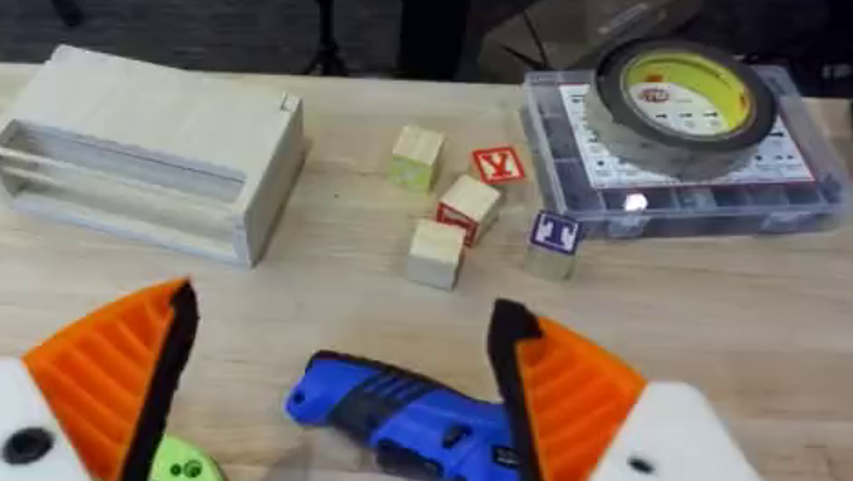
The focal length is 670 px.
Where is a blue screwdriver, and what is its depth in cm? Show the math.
Location: (402, 430)
Edge pixels: (400, 474), (441, 384)
Size in the image = sqrt((441 - 400)**2 + (474 - 384)**2) = 99 px
Real size ~ 5.4 cm
Depth = focal length * real size / size in the image = 670 * 5.4 / 99 = 36.5 cm
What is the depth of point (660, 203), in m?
0.425
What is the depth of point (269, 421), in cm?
38.0
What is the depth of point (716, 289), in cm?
42.8
